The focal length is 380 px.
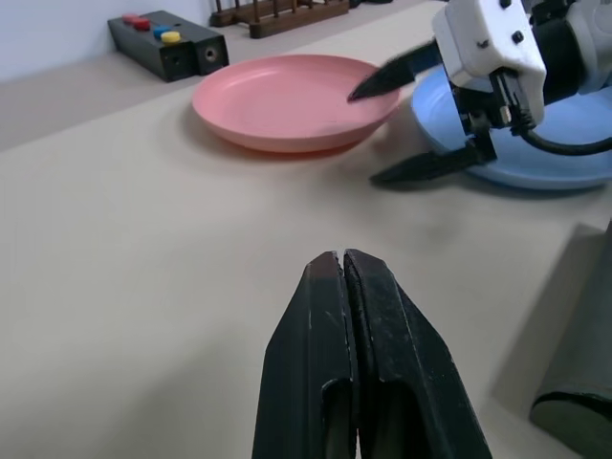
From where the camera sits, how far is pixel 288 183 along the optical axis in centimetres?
28.1

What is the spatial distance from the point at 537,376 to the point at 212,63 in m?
0.454

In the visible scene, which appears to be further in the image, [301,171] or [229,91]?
[229,91]

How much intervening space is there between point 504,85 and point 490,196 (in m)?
0.082

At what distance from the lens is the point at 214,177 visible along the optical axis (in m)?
0.289

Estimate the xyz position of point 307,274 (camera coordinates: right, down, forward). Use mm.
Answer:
(0, 9, 80)

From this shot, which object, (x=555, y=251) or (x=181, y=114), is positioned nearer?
(x=555, y=251)

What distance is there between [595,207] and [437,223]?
107 millimetres

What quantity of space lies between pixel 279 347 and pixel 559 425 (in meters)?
0.128

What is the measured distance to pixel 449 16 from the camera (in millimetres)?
202

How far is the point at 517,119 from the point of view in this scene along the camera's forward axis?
203mm

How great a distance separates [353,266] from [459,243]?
0.166 metres

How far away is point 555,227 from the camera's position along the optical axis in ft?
0.766

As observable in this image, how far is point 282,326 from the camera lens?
7.0 centimetres

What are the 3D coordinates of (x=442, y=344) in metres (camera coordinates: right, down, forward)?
(0.024, 0.020, 0.066)

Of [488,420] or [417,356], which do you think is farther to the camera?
[488,420]

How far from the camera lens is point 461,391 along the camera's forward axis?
0.192 feet

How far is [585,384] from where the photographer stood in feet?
0.429

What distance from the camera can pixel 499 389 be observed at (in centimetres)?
15.9

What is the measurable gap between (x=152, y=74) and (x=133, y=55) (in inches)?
2.55

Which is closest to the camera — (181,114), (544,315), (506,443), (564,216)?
(506,443)

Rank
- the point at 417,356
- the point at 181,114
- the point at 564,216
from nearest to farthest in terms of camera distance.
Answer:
the point at 417,356 < the point at 564,216 < the point at 181,114

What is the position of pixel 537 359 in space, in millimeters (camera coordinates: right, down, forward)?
(105, 57, 170)
